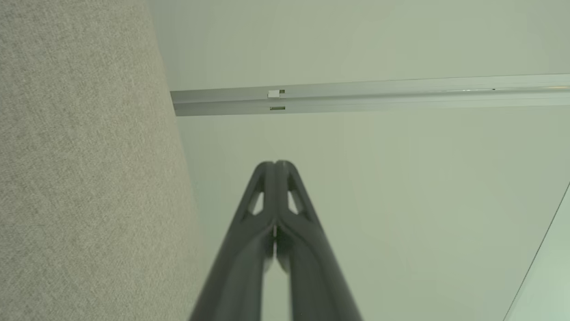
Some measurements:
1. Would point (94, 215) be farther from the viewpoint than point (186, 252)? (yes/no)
No
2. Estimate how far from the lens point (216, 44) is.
~64.3 centimeters
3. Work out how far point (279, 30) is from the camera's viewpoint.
~61.9 centimeters
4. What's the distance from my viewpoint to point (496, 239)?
~90.3 centimeters
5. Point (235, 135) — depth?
~76.9 centimeters
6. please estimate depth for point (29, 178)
~17.0 centimeters
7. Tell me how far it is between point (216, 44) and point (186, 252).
~40.9 centimeters
